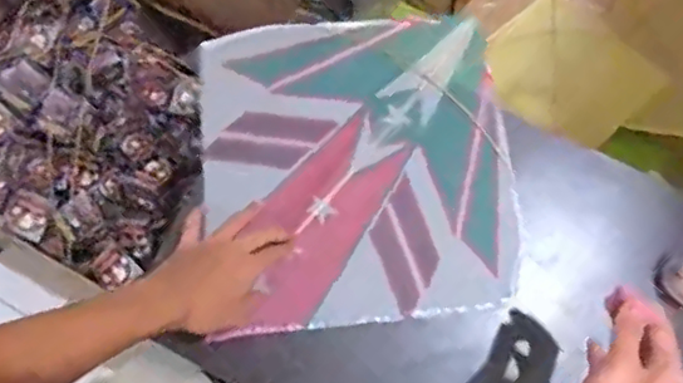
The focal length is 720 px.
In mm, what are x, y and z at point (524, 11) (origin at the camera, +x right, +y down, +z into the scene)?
(388, -381, 1518)

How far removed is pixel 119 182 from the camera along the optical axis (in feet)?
3.574

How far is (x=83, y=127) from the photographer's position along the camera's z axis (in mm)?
1074

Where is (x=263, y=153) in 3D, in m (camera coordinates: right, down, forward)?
(-0.086, -0.041, 0.782)

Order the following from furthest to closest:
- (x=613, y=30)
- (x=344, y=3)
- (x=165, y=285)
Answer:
1. (x=613, y=30)
2. (x=344, y=3)
3. (x=165, y=285)

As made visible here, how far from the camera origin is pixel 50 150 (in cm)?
106.2

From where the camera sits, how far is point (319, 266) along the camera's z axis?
756mm

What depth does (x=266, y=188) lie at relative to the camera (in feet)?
2.530

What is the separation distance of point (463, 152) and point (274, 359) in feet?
0.979

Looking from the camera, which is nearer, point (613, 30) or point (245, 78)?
point (245, 78)

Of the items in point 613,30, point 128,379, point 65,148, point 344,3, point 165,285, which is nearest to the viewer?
point 165,285

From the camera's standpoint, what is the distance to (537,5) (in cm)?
151.8

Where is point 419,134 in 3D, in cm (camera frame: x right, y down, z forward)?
(8.6, -6.2, 77.9)

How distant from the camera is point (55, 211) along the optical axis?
41.86 inches

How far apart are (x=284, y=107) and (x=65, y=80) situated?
48.0cm

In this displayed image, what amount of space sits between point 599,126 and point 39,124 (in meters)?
1.029

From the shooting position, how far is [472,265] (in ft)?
2.482

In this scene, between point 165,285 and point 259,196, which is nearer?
point 165,285

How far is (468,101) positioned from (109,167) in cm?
58.3

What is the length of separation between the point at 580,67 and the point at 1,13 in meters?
1.094

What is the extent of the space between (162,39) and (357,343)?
60.1 cm

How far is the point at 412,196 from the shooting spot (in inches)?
30.22

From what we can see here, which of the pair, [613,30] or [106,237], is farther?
[613,30]
